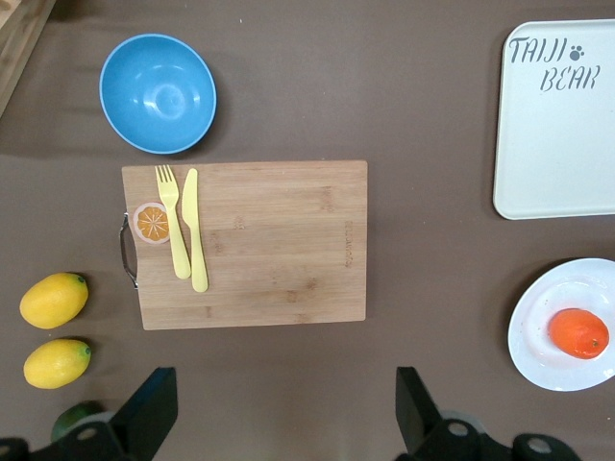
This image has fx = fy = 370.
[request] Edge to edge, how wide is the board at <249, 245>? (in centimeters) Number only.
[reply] 23.8
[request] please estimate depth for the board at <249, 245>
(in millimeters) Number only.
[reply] 527
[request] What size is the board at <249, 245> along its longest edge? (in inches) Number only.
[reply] 13.8
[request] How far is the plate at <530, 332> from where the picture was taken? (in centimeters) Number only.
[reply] 59.1
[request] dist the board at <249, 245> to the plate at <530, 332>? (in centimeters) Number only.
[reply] 46.6
